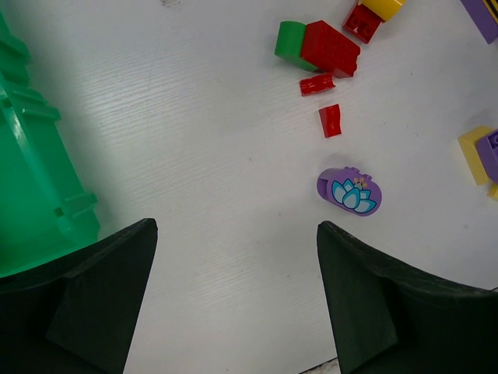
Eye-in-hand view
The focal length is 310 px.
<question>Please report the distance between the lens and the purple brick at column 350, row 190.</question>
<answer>Roughly 12.2 inches</answer>
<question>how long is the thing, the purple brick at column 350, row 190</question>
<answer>Roughly 2.7 inches</answer>
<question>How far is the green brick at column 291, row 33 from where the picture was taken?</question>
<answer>Roughly 11.3 inches</answer>
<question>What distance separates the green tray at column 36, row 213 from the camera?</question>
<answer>Roughly 11.9 inches</answer>
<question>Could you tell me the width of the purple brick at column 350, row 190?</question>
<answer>Roughly 1.6 inches</answer>
